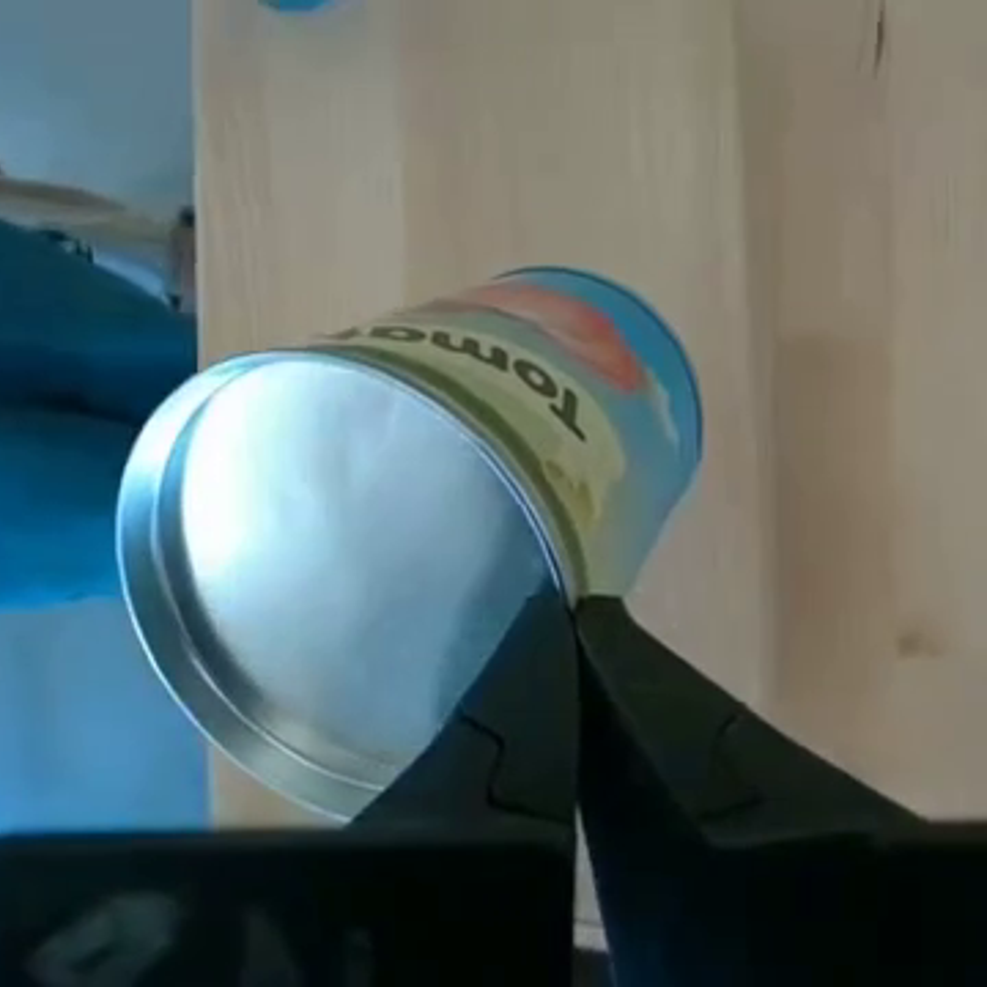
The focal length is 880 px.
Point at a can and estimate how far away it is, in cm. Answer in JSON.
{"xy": [393, 470], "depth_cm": 12.0}
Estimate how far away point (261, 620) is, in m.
0.133
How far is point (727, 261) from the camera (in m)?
0.238
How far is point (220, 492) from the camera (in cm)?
12.9
